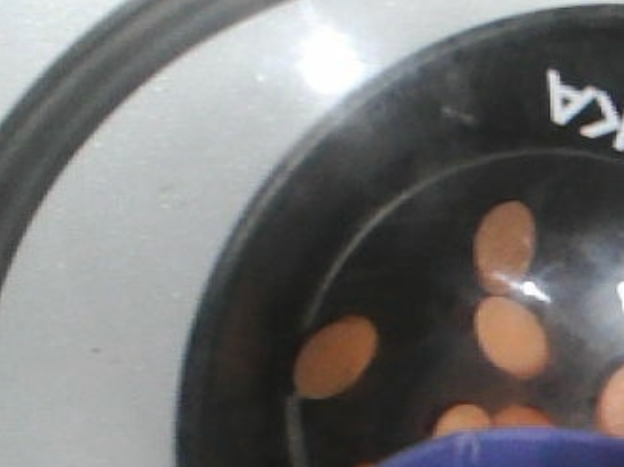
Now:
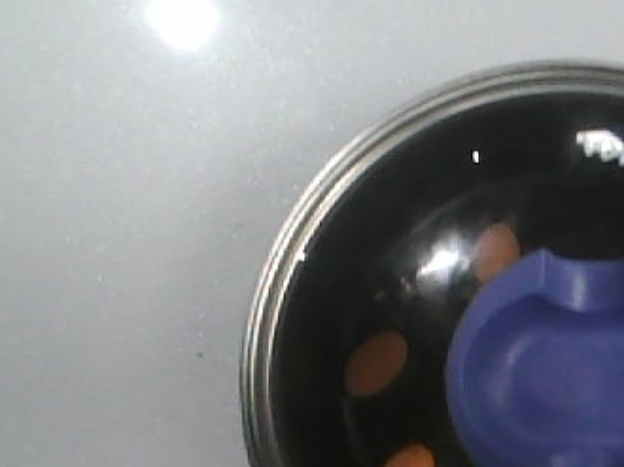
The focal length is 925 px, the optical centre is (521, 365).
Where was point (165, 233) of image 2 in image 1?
[63, 184]
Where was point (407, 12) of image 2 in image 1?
out of view
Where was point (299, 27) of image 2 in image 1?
out of view
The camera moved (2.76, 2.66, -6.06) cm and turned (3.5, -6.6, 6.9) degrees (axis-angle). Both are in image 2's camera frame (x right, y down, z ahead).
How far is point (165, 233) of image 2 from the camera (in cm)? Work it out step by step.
In image 1: (63, 184)
Lens distortion: small
Corrected for the turn = (63, 184) rotated by (-3.5, 6.6, -6.9) degrees = (178, 296)
Parallax in y = 296 − 233 = 63 px
Pixels from centre = 296 − 365 = -69 px
Depth = (focal length × move down − pixels from centre × move ahead) ÷ parallax = (925 × 2.66 − (-69) × (-6.06)) ÷ 63 = (2460.5 − 418.14) ÷ 63 = 2042.36 ÷ 63 = 32.4 cm
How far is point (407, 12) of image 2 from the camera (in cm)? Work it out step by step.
In image 1: out of view, so can't triangulate
Depth ≈ 32.8 cm
